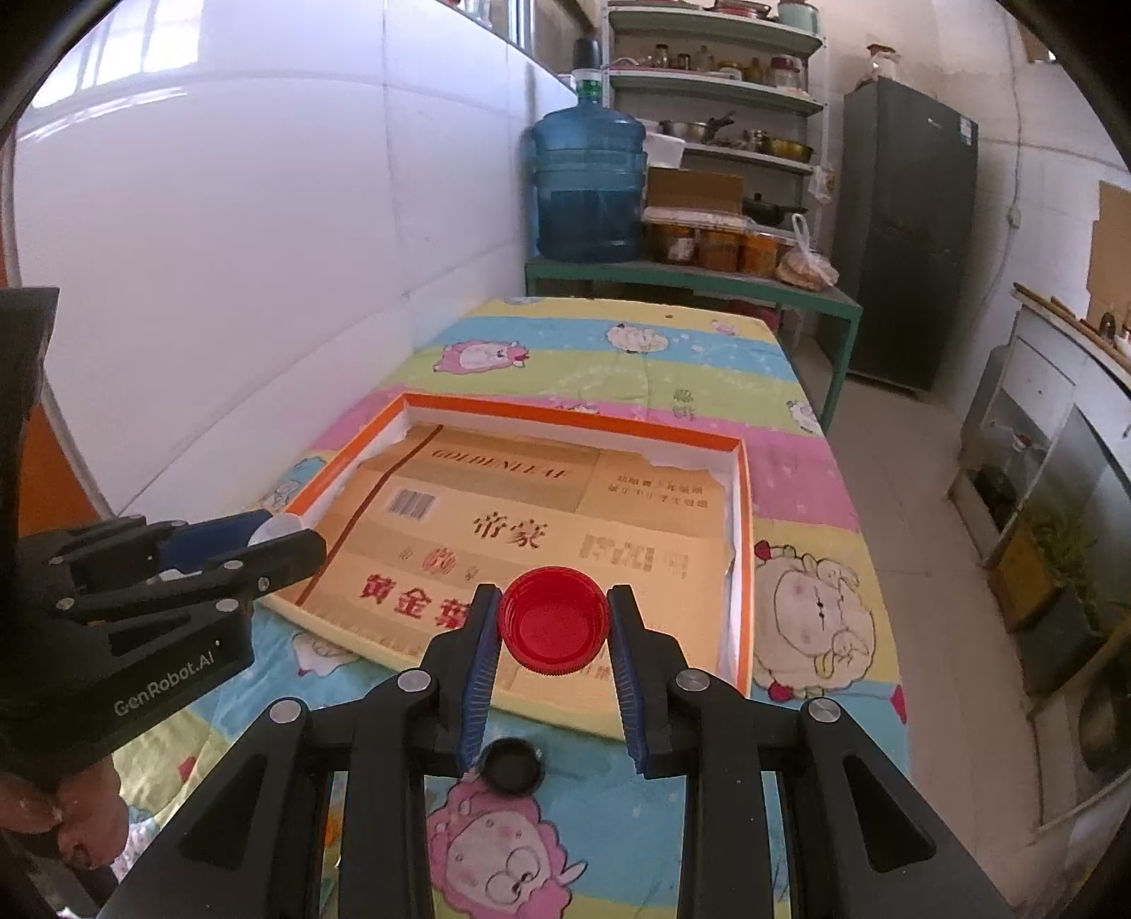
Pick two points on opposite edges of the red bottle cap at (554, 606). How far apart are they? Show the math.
True size ≈ 3.0 cm
Edges: (554, 566), (554, 676)
Apparent size = 676 − 566 = 110 px
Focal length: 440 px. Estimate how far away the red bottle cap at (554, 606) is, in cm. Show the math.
Depth = focal length × true size ÷ apparent size = 440 × 3.0 ÷ 110 = 12.0 cm
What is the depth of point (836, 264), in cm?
156.0
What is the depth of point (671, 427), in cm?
32.9
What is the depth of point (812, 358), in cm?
183.3
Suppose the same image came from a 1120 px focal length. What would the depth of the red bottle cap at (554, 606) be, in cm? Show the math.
Depth = focal length × true size ÷ apparent size = 1120 × 3.0 ÷ 110 = 30.5 cm
